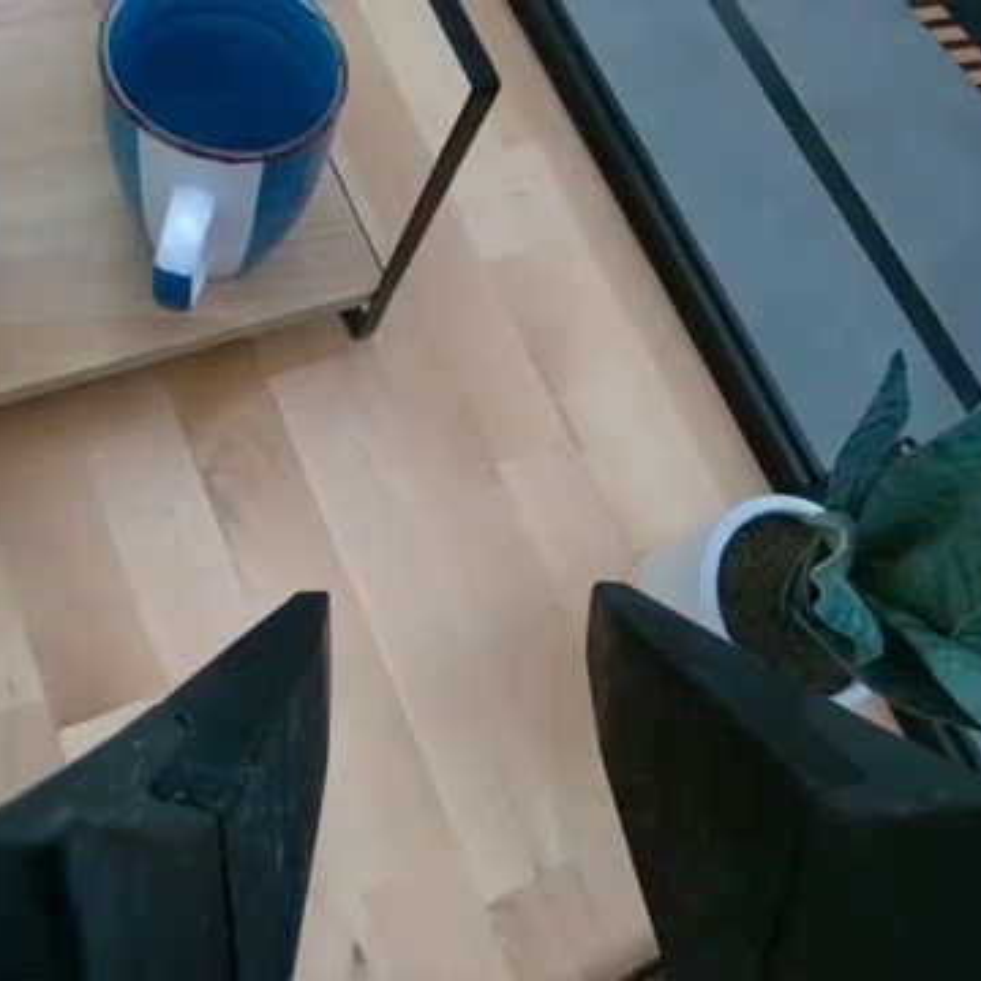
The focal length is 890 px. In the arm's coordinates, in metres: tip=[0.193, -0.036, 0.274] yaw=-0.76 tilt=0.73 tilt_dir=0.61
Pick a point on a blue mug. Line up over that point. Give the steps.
Blue mug: pixel (222, 69)
Going straight down, the gripper lands at: (279, 761)
Offset right in the image ≈ -0.042 m
Offset up in the image ≈ 0.251 m
Image right, in the arm's axes = (cos(yaw), sin(yaw)) = (cos(-0.76), sin(-0.76)) = (0.725, -0.689)
Image up, in the arm's axes = (-sin(yaw), cos(yaw)) = (0.689, 0.725)
Move = offset right × image right + offset up × image up = -0.042 × (0.725, -0.689) + 0.251 × (0.689, 0.725) = (0.142, 0.211) m
Target = tip + move = (0.193, -0.036) + (0.142, 0.211) = (0.335, 0.175) m
Distance to move = √(0.142² + 0.211²) = 0.254 m
Lined up before moving (within 0.02 m)? 0.254 ≥ 0.02, so no
